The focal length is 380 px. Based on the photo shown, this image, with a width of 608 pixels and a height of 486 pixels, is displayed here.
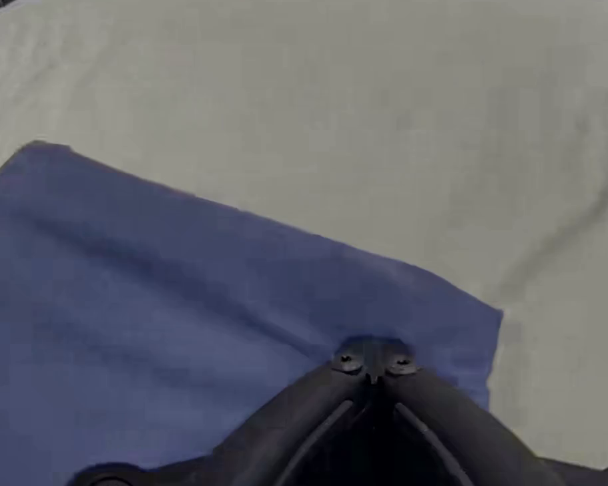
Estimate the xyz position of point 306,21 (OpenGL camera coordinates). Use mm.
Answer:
(-4, 203, -312)

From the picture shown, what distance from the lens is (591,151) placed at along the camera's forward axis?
0.557 ft

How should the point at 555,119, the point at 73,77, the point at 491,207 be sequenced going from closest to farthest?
the point at 491,207, the point at 555,119, the point at 73,77

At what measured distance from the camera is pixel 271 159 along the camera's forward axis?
206 millimetres

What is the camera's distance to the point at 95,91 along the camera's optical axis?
0.940ft

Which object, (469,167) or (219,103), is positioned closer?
(469,167)

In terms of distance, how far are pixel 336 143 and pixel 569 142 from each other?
0.138 meters

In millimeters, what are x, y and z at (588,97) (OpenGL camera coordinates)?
(195, 94, -196)

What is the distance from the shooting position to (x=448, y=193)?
0.175 m

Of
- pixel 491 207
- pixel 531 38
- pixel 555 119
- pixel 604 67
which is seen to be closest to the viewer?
pixel 491 207

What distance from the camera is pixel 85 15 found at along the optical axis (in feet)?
1.472

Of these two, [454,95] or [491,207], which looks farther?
[454,95]

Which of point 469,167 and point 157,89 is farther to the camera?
point 157,89

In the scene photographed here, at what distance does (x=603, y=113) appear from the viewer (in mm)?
184

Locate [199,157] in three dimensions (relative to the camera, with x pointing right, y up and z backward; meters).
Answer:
(-0.063, 0.048, -0.217)

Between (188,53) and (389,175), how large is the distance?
0.747ft

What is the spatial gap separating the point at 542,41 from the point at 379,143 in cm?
20.8

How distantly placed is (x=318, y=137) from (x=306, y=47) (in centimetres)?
11.8

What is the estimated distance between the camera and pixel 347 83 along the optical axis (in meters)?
0.237

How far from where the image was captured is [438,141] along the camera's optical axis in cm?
19.4

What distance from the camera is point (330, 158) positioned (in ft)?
0.655

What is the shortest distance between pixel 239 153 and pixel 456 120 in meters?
0.129

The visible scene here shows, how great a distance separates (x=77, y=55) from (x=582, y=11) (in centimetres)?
58.7
